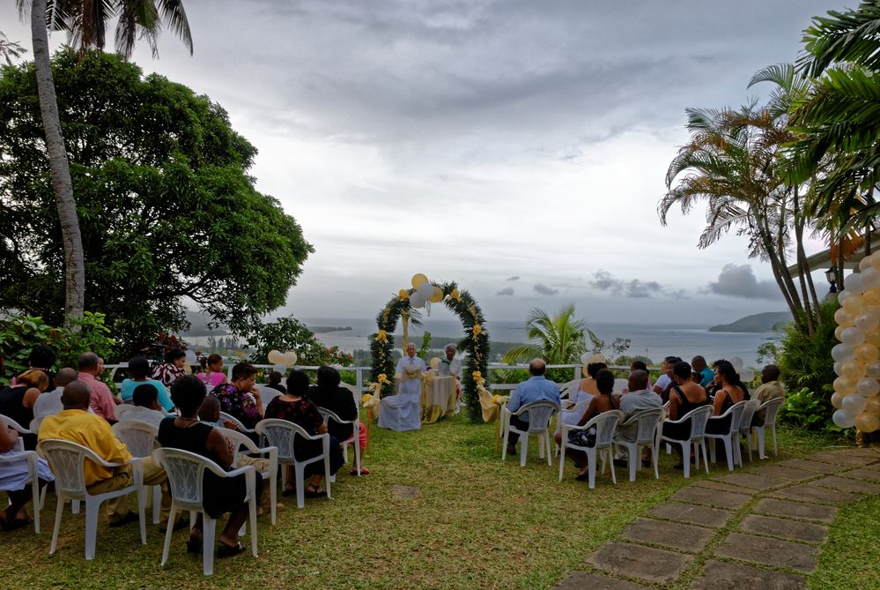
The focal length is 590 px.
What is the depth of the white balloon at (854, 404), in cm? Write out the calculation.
Endpoints: (841, 403), (866, 403)
True size ≈ 31.4 cm
Apparent size = 866 − 841 = 25 px
Depth = focal length × true size / apparent size = 590 × 31.4 / 25 = 741.0 cm
